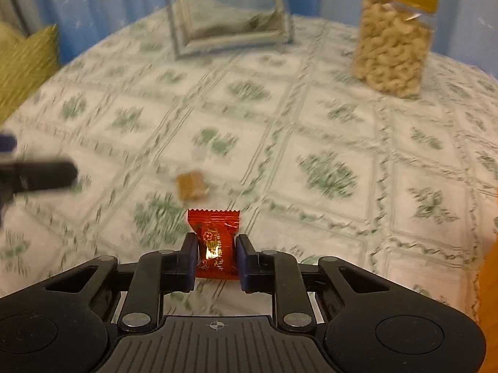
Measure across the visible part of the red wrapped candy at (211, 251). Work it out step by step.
Actual size ≈ 3.7 cm
Edges: (211, 279), (213, 210)
Size in the image = √((213 - 211)² + (279 - 210)²) = 69 px
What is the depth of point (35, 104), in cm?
33.0
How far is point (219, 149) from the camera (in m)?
0.23
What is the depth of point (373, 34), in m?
0.25
